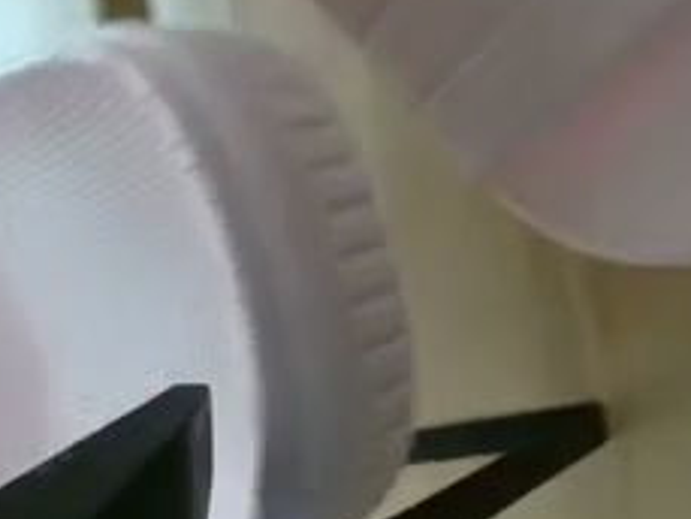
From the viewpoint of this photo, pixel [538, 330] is 28.6 cm away.
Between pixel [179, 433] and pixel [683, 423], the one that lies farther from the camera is pixel [683, 423].
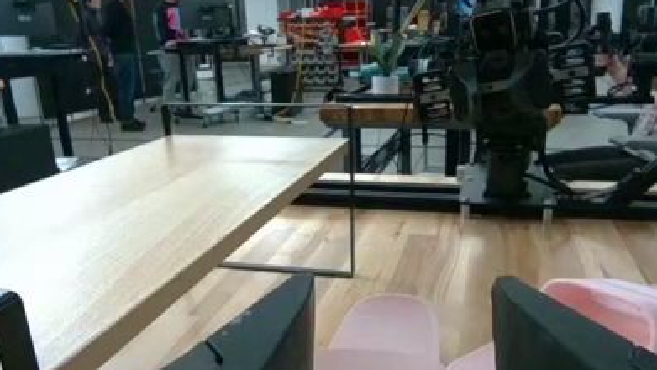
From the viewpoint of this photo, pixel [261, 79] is 471.2 cm away.
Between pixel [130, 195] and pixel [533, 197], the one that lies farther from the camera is pixel [533, 197].
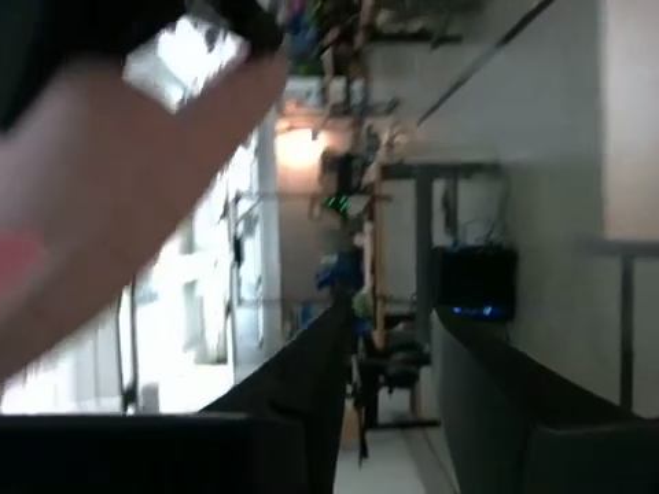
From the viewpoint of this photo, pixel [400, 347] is 311.3 cm away.
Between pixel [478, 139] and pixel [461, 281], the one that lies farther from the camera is pixel [478, 139].
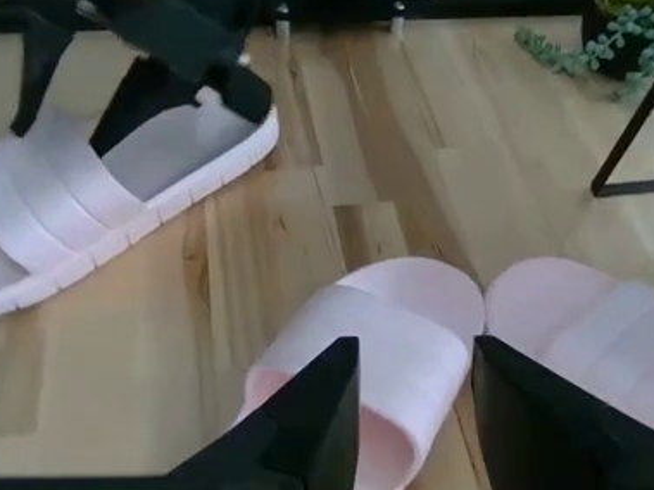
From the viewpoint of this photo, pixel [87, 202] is 33.8 cm away.
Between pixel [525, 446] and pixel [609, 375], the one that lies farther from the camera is pixel [609, 375].
